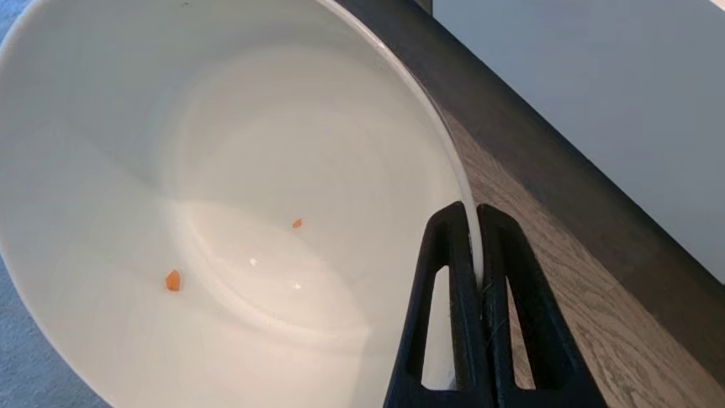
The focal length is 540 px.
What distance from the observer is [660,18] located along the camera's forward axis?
19.11 inches

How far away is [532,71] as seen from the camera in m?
0.722

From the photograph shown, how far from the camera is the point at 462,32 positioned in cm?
82.0

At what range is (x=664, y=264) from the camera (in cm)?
74.2

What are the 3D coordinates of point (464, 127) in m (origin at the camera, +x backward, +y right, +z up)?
(-0.898, 0.173, 0.127)

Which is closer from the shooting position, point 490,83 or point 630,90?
point 630,90

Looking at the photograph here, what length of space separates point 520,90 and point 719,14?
1.146ft

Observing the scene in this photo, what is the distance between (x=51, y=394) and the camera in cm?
76.5

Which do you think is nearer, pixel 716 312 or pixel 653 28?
pixel 653 28

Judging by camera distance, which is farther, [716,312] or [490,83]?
[490,83]

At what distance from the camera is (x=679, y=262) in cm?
74.0

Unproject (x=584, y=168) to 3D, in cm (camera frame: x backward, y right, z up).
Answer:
(-83.0, 35.4, 5.7)

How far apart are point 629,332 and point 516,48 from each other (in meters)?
0.422

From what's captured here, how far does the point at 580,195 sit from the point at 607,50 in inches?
11.57

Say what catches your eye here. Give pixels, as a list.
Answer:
- dish (225,213)

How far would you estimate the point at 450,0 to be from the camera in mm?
799

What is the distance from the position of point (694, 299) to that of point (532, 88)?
0.382 m

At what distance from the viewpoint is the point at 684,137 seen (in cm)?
53.9
